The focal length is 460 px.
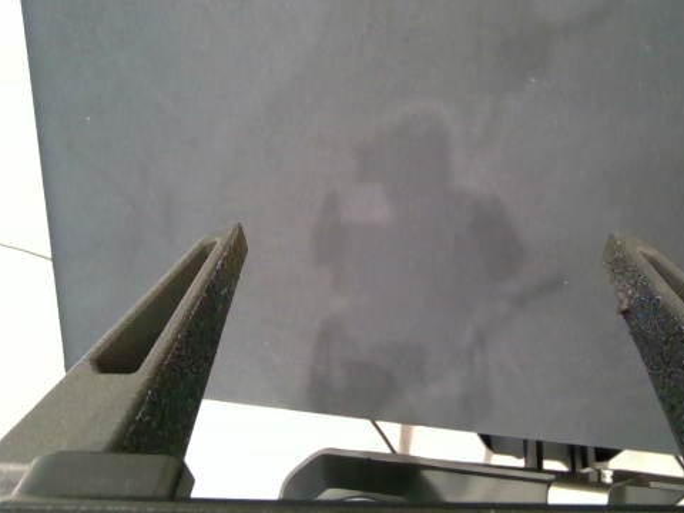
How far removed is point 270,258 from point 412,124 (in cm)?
13.3

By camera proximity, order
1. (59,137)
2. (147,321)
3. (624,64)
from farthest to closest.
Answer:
(59,137)
(624,64)
(147,321)

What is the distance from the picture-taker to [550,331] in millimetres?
312

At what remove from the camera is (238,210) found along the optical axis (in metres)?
0.323

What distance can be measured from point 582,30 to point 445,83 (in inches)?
3.39

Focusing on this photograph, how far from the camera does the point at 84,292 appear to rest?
0.356 meters

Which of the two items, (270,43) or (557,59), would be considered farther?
(270,43)

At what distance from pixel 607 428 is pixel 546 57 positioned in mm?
265

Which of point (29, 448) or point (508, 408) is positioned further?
point (508, 408)

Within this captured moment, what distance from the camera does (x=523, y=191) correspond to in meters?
0.291

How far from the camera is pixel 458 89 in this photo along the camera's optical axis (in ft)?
0.923

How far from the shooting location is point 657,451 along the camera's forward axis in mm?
324

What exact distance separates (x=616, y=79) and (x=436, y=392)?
0.242m

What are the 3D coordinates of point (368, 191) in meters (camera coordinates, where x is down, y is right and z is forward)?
(-0.043, 0.018, 0.307)

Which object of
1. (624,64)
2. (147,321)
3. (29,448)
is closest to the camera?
(29,448)

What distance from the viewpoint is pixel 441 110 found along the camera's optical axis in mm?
286

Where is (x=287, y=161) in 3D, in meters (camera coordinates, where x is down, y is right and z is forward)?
(-0.062, -0.035, 0.309)

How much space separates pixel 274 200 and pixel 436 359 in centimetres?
16.1

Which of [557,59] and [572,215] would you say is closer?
[557,59]

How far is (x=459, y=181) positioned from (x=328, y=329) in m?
0.139

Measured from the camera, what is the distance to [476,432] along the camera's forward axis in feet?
1.121

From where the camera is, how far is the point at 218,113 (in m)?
0.308

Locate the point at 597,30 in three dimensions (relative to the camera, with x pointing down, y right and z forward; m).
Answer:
(-0.135, 0.153, 0.261)
